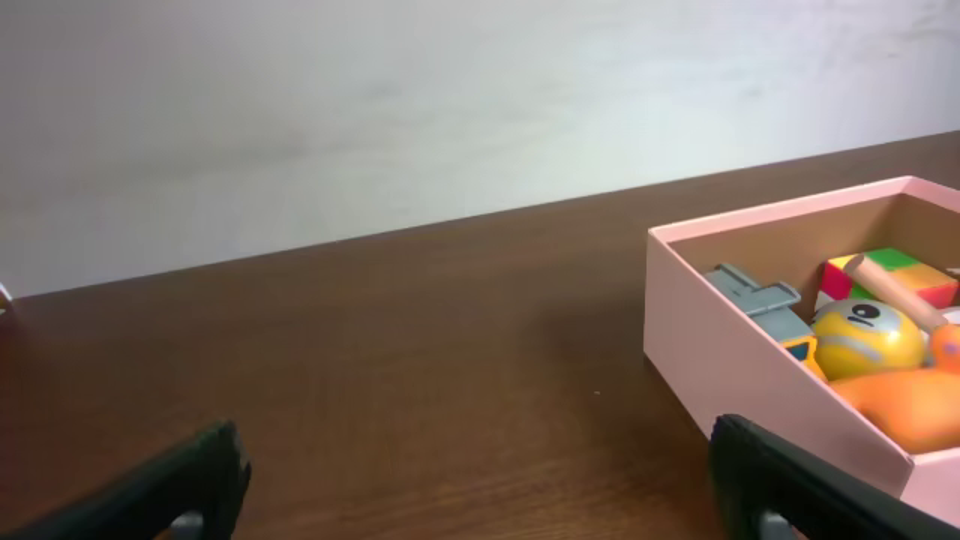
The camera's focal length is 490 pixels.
[request] How far should I advance the hand so its fingertips are level with the multicoloured cube at 924,279?
1. 1.51 metres
2. 0.40 metres
3. 0.77 metres
4. 0.20 metres
[reply] 4.
[request] In this wrist-cam shot, is the multicoloured cube at 924,279 on the left or the right side of the fingers?
1. left
2. right
[reply] 2.
